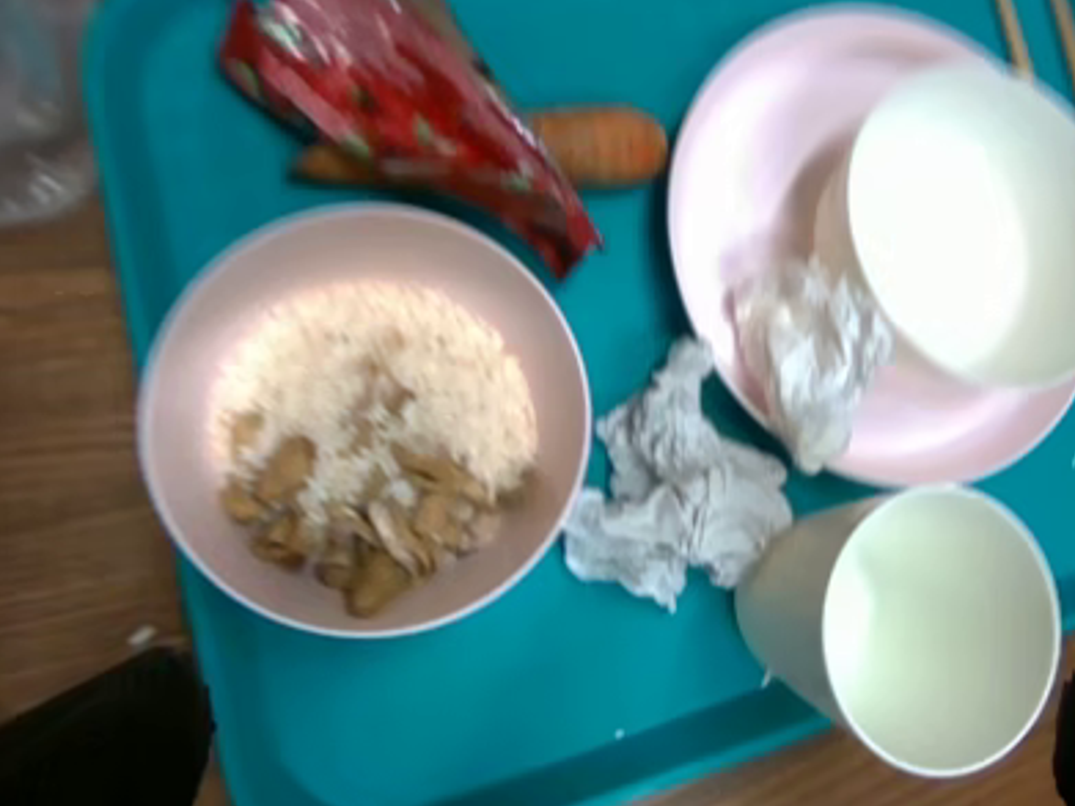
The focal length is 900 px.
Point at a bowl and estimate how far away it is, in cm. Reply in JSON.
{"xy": [372, 240], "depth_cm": 26.4}
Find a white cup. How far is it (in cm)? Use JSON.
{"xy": [897, 601], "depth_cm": 30.0}
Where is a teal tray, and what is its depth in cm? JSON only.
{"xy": [416, 749], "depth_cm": 27.8}
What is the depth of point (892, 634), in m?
0.301
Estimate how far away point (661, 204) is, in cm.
33.2
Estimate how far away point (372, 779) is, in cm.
27.3
